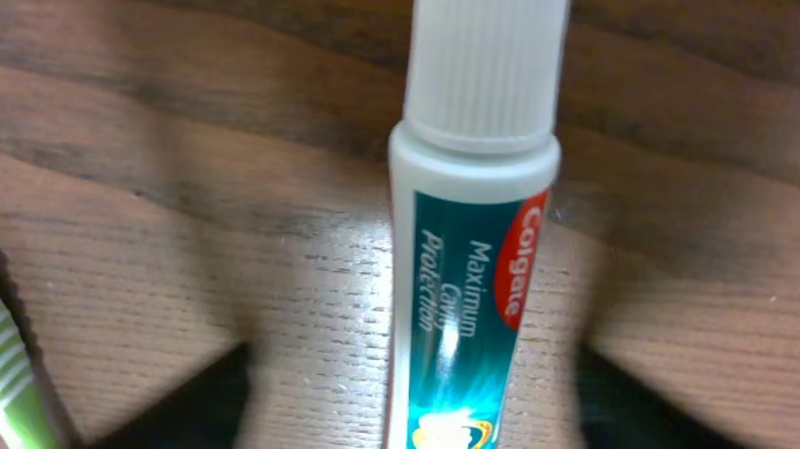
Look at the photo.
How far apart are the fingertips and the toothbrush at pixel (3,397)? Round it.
8 cm.

